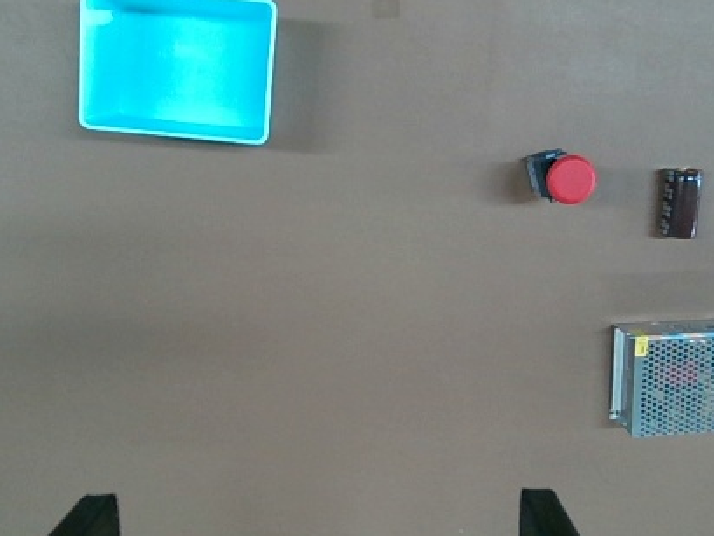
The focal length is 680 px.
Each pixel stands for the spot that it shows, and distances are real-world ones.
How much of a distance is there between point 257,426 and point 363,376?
112mm

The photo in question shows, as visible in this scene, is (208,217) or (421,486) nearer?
(208,217)

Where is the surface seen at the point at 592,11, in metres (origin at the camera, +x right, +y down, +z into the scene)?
(0.202, -0.220, 0.570)

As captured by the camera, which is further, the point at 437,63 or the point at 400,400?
the point at 400,400

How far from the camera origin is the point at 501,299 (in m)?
0.62

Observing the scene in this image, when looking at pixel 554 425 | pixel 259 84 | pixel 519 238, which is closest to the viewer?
pixel 259 84

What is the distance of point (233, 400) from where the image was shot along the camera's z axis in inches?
25.16

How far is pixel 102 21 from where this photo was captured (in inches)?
20.60

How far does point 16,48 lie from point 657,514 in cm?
74.0

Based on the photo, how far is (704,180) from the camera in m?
0.61

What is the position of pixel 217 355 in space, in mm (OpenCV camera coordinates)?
(-129, 80, 628)

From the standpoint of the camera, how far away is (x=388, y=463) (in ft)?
2.16

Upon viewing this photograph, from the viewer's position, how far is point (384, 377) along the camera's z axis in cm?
63.8

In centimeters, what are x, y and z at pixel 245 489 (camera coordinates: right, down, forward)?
(-10.8, 21.4, 66.0)

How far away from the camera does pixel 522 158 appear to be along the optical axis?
597 mm

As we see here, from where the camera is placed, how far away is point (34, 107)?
57.5cm

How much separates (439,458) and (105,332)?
1.100ft

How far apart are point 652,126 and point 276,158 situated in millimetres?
334

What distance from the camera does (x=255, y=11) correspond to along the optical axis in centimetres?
52.4

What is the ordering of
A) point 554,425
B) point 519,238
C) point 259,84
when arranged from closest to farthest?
1. point 259,84
2. point 519,238
3. point 554,425

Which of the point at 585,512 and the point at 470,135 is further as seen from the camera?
the point at 585,512

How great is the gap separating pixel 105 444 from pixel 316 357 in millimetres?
218

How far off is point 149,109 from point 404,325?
0.969ft
